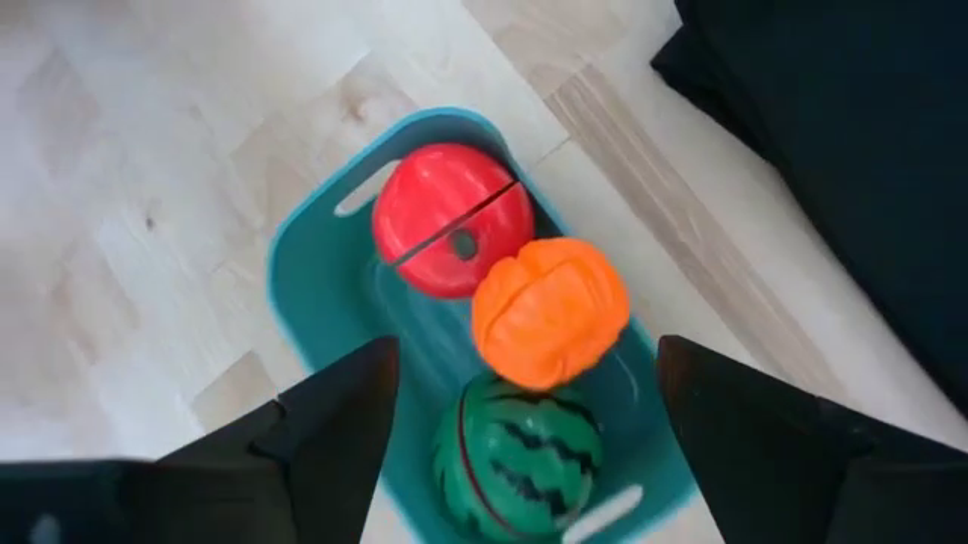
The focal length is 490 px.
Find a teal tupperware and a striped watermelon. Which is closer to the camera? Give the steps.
Teal tupperware: pixel (310, 280), depth ≈ 19.0 cm
Striped watermelon: pixel (519, 452), depth ≈ 15.9 cm
Compare the depths: 15.9 < 19.0
Closer: striped watermelon
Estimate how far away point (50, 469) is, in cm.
3.5
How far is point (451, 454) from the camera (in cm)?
16.6
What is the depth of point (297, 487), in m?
0.061
